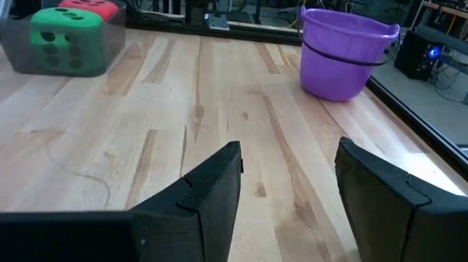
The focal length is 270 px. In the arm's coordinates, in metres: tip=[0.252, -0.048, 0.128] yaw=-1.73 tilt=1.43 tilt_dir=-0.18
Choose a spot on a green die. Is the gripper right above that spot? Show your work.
Green die: at (65, 27)
Spot straight below the gripper: below the picture
Offset right in the picture ≈ -0.288 m
Offset up in the picture ≈ 0.298 m
Picture right, in the arm's axes = (cos(yaw), sin(yaw)) = (cos(-1.73), sin(-1.73)) = (-0.159, -0.987)
Picture up, in the arm's axes = (-sin(yaw), cos(yaw)) = (0.987, -0.159)
Move = offset right · picture right + offset up · picture up = -0.288 · (-0.159, -0.987) + 0.298 · (0.987, -0.159) = (0.340, 0.237) m
New position = tip + move = (0.252, -0.048) + (0.340, 0.237) = (0.592, 0.189) m
Distance to move = √(0.340² + 0.237²) = 0.414 m
Lined up (within 0.02 m)? 0.414 ≥ 0.02, so no
